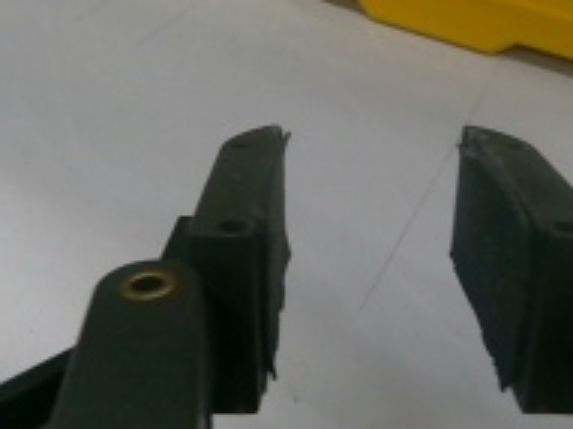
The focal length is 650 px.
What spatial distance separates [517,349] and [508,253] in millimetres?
12

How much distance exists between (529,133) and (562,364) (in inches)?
5.29

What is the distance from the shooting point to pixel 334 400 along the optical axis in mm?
144

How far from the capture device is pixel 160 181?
189 mm

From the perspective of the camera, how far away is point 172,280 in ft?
0.25

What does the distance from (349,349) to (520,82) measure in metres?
0.12

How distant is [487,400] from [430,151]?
8.0cm

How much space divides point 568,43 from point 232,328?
0.589 ft

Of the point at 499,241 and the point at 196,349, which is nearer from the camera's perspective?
the point at 196,349

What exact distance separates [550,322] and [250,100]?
0.490 ft

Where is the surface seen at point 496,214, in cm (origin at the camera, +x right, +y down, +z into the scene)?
(3.0, 0.0, 9.0)

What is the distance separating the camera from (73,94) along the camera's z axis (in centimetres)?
21.6

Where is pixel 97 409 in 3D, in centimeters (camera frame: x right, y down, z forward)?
(-1.6, 1.7, 5.9)

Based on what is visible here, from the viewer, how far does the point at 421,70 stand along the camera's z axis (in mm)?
224

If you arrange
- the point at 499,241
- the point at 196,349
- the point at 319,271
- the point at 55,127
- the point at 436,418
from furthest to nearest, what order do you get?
1. the point at 55,127
2. the point at 319,271
3. the point at 436,418
4. the point at 499,241
5. the point at 196,349

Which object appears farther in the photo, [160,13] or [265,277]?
[160,13]

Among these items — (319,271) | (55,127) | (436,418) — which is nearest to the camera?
(436,418)

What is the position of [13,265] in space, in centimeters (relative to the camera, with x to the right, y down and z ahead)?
(-6.9, 1.3, 16.9)

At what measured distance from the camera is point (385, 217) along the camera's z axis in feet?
0.59

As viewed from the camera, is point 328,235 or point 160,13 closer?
point 328,235

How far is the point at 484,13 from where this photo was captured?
8.60 inches

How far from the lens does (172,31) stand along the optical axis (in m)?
0.24

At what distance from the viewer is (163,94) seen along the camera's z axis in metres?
0.22
